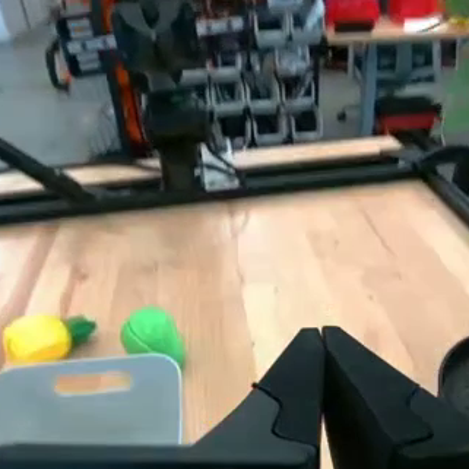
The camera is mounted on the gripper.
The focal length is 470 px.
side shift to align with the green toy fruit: 12 centimeters left
